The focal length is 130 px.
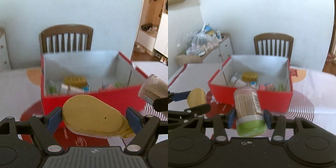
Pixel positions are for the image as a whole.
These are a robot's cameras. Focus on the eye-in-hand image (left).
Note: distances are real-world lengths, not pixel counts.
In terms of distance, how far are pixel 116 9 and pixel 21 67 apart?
1021mm

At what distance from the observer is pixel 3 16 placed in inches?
33.16

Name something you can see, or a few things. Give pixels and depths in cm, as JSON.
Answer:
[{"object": "wooden chair", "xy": [66, 38], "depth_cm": 113.3}]

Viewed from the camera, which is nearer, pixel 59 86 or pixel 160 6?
pixel 59 86

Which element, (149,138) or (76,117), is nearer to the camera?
(149,138)

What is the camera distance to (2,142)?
0.06 m

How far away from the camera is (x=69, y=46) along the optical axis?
1.17 m

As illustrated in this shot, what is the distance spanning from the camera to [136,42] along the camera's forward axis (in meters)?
2.90

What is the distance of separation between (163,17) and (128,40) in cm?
148.8

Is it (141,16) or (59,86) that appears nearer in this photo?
(59,86)

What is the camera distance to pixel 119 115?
0.14m

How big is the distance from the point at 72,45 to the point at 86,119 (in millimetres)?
1122

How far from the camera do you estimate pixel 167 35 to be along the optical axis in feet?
6.66

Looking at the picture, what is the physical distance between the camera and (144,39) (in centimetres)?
269.8

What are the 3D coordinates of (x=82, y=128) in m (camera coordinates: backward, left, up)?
(-0.133, 0.002, -0.045)

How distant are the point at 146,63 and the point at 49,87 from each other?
1.630 feet

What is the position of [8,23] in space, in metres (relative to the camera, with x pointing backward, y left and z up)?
(-0.893, 0.626, 0.476)

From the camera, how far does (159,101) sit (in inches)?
6.28
